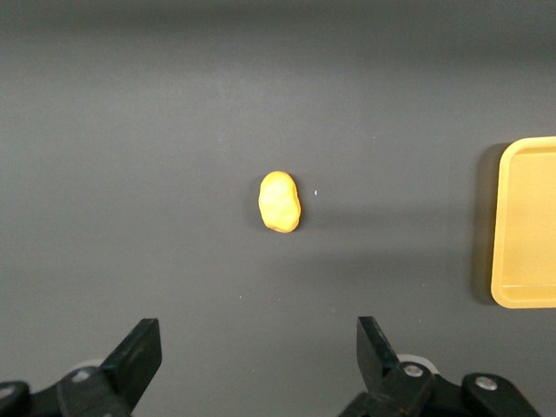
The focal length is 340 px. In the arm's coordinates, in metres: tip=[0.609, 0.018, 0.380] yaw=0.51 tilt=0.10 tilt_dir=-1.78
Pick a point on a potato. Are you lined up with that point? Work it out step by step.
Potato: pixel (280, 202)
Going straight down, the gripper lands at: (288, 218)
Offset right in the image ≈ -0.011 m
Offset up in the image ≈ 0.022 m
Image right, in the arm's axes = (cos(yaw), sin(yaw)) = (cos(0.51), sin(0.51)) = (0.873, 0.488)
Image up, in the arm's axes = (-sin(yaw), cos(yaw)) = (-0.488, 0.873)
Move = offset right × image right + offset up × image up = -0.011 × (0.873, 0.488) + 0.022 × (-0.488, 0.873) = (-0.020, 0.014) m
New position = tip + move = (0.609, 0.018) + (-0.020, 0.014) = (0.589, 0.032) m
Distance to move = √((-0.020)² + 0.014²) = 0.024 m
Lined up (within 0.02 m)? 0.024 ≥ 0.02, so no
